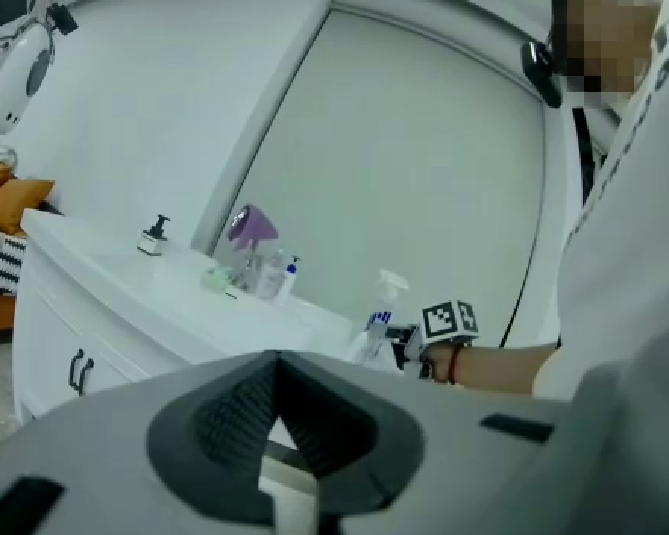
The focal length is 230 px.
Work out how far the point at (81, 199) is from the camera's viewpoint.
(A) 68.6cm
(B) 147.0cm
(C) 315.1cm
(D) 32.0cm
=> A
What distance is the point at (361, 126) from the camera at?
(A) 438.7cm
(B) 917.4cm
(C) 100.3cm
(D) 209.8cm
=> C
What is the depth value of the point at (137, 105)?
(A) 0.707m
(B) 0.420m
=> A
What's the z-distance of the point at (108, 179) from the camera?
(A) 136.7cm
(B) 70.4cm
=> B
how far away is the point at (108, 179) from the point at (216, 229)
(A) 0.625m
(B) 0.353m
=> A
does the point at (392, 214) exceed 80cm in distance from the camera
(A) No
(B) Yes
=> B
